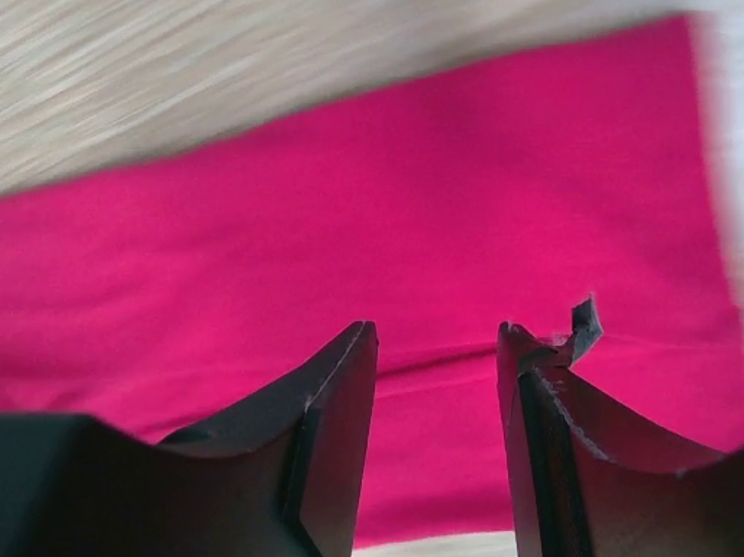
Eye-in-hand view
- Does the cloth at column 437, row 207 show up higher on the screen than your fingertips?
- Yes.
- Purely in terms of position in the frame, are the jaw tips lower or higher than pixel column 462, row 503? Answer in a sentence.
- In the frame, the jaw tips appear higher than pixel column 462, row 503.
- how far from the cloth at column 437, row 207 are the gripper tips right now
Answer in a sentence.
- The gap between the jaw tips and the cloth is about 8.0 cm.
